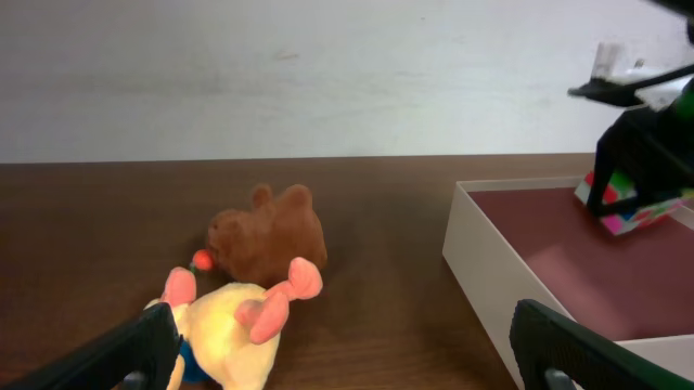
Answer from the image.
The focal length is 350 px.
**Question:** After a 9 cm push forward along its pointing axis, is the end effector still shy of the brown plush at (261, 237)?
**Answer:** yep

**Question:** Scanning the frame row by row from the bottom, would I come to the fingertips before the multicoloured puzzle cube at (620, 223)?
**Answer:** yep

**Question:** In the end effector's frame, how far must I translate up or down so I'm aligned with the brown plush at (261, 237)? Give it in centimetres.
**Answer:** down by 10.4 cm

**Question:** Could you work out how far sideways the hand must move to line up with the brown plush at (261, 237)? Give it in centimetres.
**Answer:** left by 7.9 cm

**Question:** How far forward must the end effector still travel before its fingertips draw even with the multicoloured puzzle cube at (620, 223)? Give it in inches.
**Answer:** about 7.9 in

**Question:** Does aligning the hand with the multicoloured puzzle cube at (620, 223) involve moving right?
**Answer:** yep

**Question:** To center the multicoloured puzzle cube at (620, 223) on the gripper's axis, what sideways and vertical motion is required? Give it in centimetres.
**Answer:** right by 24.5 cm; down by 8.8 cm

